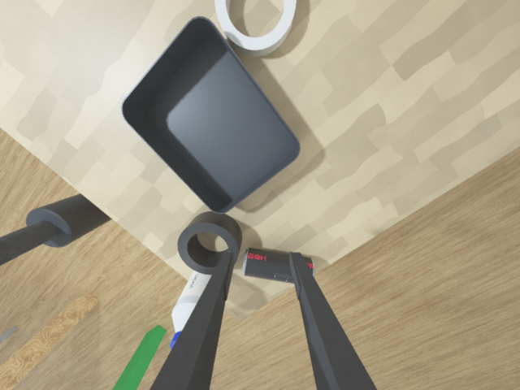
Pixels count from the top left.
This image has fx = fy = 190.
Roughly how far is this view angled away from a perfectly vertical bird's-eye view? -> 20 deg.
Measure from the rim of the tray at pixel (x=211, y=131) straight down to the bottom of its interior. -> 0.051 m.
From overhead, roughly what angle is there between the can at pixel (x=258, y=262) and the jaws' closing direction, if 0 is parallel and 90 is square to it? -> 9 deg.
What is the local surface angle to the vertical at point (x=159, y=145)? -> 0 deg.
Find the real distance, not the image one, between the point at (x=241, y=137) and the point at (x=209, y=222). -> 0.154 m.
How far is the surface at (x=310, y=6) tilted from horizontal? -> 0 deg.
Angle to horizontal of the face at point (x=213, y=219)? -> 89 deg.
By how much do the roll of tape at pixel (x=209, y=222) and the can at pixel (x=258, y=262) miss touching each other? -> 0.011 m.
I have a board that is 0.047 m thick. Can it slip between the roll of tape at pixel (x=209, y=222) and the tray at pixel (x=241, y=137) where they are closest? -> No.
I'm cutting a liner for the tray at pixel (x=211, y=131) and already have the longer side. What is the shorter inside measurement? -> 0.171 m.
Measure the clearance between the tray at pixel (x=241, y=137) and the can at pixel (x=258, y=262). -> 0.094 m.
